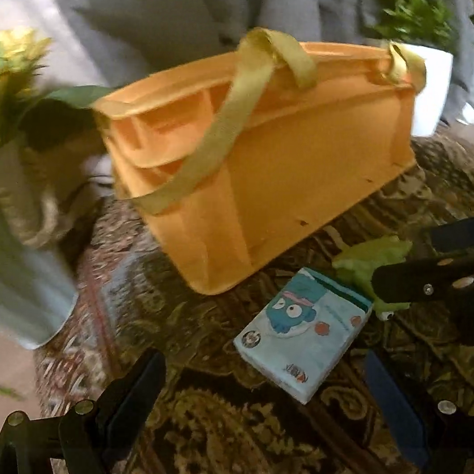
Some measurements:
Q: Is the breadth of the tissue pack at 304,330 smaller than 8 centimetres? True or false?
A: true
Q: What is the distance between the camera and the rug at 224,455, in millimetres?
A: approx. 132 millimetres
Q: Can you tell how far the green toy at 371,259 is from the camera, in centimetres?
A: approx. 16.4 centimetres
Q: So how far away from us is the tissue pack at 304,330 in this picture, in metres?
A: approx. 0.148 metres
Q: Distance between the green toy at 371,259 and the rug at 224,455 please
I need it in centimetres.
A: approx. 14.8 centimetres
